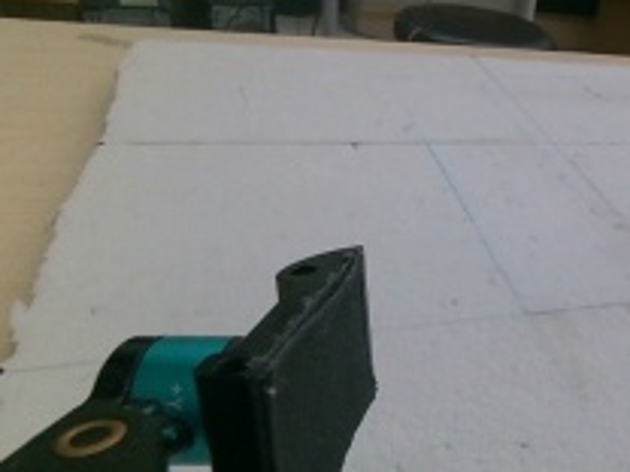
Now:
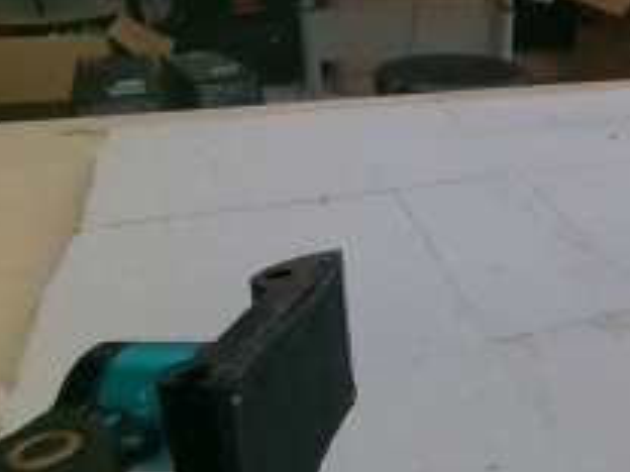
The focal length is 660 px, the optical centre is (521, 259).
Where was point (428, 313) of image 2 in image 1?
[461, 276]
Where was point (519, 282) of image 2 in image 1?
[553, 256]
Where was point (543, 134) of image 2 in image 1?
[580, 104]
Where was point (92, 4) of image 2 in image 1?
out of view
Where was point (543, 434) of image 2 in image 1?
[575, 416]
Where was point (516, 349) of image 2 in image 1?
[549, 325]
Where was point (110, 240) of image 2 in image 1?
[133, 159]
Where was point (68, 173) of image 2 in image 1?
[86, 82]
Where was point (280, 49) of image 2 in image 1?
out of view
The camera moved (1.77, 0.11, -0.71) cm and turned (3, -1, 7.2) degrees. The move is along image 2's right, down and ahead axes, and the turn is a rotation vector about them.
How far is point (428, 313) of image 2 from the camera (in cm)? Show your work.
Match in image 1: (461, 276)
Lens distortion: small
With the camera's turn undone = (461, 276) rotated by (-3, 1, -7.2) degrees = (477, 317)
Parallax in x = 477 - 428 = 49 px
Pixels from centre = 477 - 521 = -44 px
Depth = (focal length * move right - pixels from centre * move ahead) / parallax = (660 * 1.77 - (-44) * (-0.71)) / 49 = (1168.2 - 31.24) / 49 = 1136.96 / 49 = 23.2 cm
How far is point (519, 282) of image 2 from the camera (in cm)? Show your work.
Match in image 1: (553, 256)
Lens distortion: small
With the camera's turn undone = (553, 256) rotated by (-3, 1, -7.2) degrees = (566, 286)
Parallax in x = 566 - 519 = 47 px
Pixels from centre = 566 - 521 = 45 px
Depth = (focal length * move right - pixels from centre * move ahead) / parallax = (660 * 1.77 - 45 * (-0.71)) / 47 = (1168.2 - (-31.95)) / 47 = 1200.15 / 47 = 25.5 cm
